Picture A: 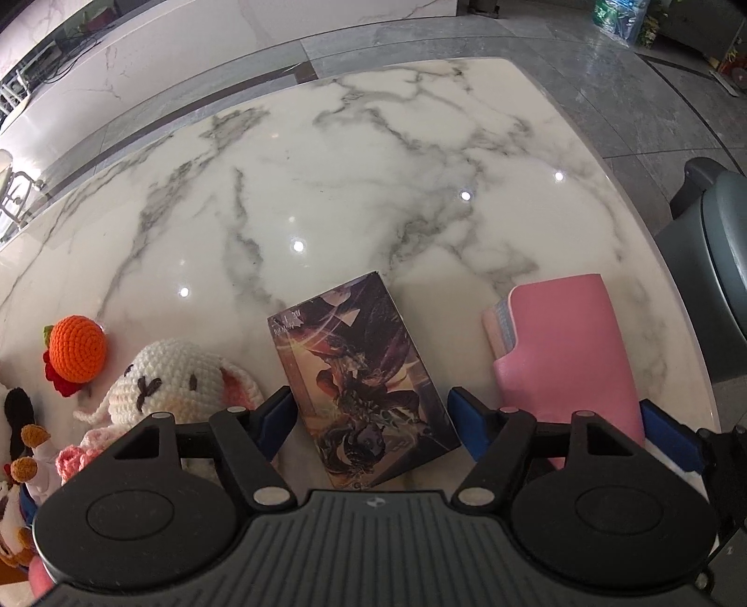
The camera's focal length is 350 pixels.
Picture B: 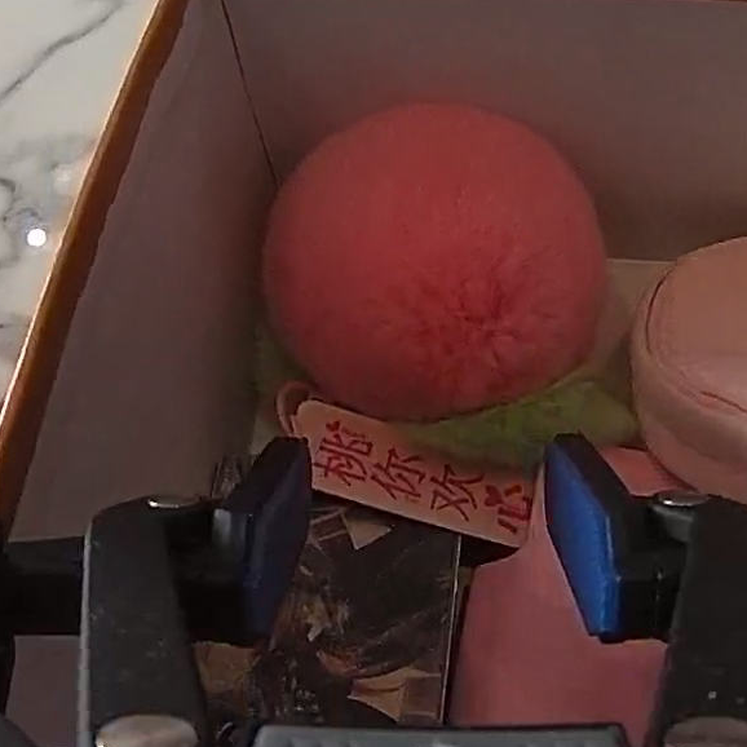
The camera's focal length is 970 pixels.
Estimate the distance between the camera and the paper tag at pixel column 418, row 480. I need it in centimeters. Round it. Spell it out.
twenty centimetres

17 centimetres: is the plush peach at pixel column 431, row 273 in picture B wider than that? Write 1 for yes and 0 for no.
0

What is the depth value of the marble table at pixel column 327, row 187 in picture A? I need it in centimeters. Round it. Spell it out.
twenty centimetres

